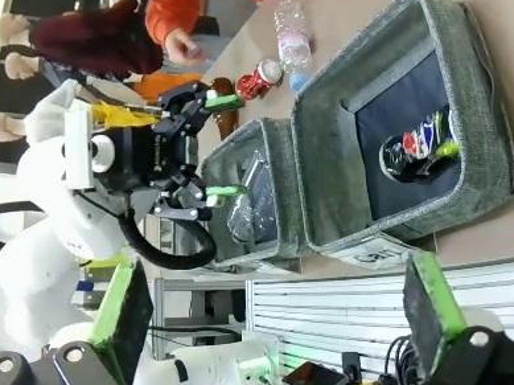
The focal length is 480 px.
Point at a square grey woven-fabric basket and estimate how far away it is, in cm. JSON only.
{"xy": [340, 208], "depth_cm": 64.1}
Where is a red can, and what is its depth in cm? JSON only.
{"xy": [267, 73], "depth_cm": 89.6}
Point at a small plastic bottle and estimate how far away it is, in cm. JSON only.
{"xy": [291, 20], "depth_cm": 82.2}
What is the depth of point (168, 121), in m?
0.516
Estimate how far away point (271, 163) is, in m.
0.715
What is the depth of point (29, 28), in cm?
223.1
